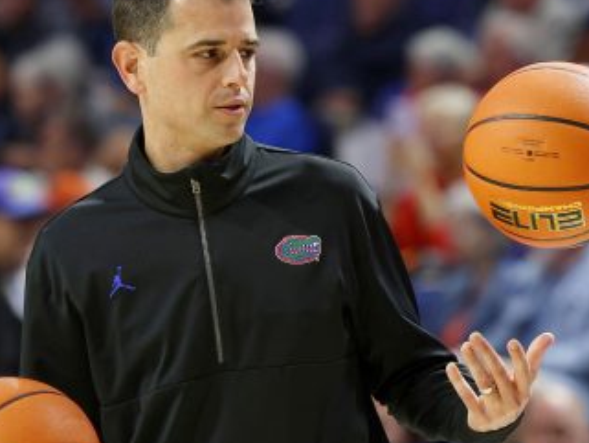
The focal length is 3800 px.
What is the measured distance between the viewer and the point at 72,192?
15175 millimetres

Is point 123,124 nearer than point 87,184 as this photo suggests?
No

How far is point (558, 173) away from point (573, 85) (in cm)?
22

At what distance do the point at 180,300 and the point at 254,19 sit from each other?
52 centimetres

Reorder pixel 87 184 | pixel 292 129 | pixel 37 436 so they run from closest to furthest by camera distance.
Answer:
pixel 37 436
pixel 87 184
pixel 292 129

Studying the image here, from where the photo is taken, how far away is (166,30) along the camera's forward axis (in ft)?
21.6

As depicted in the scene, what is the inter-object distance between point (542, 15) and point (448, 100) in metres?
2.99

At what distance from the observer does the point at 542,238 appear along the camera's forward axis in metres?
6.90

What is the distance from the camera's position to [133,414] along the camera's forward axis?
6676mm

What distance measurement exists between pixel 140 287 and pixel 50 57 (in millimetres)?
14937

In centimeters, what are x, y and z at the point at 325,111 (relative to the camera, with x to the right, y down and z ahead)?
(18, -62, 2149)

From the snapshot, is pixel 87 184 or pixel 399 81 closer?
pixel 87 184

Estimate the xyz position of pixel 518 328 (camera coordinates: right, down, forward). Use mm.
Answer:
(912, 434, 15484)

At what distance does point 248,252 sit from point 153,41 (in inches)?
15.9

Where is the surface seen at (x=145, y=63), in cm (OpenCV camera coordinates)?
(-26, -28, 672)

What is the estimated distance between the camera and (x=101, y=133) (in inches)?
786

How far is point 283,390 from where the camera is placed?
6.53m

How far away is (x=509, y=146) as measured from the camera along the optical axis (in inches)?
275

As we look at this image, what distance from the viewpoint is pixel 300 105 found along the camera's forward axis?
833 inches

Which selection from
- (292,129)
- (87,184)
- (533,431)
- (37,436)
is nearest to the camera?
(37,436)

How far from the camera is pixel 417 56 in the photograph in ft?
65.8

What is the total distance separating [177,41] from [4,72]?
17.7 m
